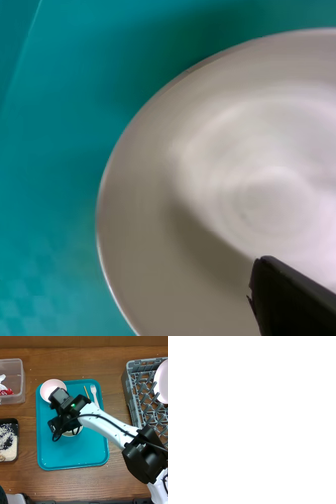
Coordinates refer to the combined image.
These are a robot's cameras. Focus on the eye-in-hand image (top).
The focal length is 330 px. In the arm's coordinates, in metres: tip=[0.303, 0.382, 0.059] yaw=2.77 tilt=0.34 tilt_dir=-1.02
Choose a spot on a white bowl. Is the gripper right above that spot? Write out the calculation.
White bowl: at (276, 176)
Going straight down, the gripper lands at: (159, 198)
Offset right in the image ≈ 0.050 m
Offset up in the image ≈ 0.015 m
Image right, in the arm's axes = (cos(yaw), sin(yaw)) = (cos(2.77), sin(2.77)) = (-0.932, 0.363)
Image up, in the arm's axes = (-sin(yaw), cos(yaw)) = (-0.363, -0.932)
Move = offset right · image right + offset up · image up = 0.050 · (-0.932, 0.363) + 0.015 · (-0.363, -0.932) = (-0.052, 0.004) m
New position = tip + move = (0.303, 0.382) + (-0.052, 0.004) = (0.251, 0.386) m
Distance to move = √((-0.052)² + 0.004²) = 0.052 m
Lined up (within 0.02 m)? 0.052 ≥ 0.02, so no
